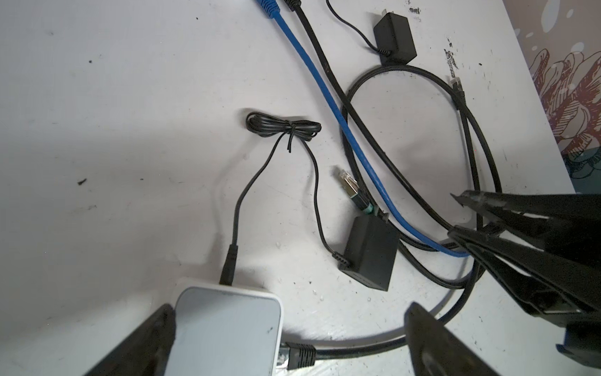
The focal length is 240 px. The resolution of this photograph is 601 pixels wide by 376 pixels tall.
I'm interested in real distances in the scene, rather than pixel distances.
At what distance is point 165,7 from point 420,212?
302 millimetres

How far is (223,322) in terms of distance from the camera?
5.66 inches

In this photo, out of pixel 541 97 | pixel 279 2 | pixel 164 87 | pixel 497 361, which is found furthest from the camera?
pixel 541 97

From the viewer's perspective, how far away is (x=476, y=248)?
0.623 feet

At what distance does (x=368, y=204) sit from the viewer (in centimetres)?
22.5

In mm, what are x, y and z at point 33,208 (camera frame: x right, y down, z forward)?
(-149, 11, 125)

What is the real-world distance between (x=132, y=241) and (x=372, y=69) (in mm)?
284

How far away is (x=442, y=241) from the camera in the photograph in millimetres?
279

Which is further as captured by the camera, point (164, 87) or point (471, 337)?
point (471, 337)

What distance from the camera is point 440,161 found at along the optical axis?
30.5 cm

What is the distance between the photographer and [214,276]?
0.16 metres

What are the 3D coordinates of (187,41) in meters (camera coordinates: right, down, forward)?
(-0.091, -0.110, 0.182)

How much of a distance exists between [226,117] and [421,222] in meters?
0.23

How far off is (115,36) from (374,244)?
9.59 inches

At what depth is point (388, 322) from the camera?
8.83 inches

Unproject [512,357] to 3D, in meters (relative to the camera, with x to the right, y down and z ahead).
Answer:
(0.246, 0.184, 0.298)

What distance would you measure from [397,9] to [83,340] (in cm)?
44.8

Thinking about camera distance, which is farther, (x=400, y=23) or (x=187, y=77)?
(x=400, y=23)

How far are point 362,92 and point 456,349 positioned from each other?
0.24 m

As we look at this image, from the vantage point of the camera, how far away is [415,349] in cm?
9.3

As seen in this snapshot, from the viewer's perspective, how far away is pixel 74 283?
0.13 meters

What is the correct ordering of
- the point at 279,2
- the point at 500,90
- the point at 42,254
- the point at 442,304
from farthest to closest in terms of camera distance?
1. the point at 500,90
2. the point at 442,304
3. the point at 279,2
4. the point at 42,254

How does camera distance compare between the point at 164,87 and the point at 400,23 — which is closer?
the point at 164,87
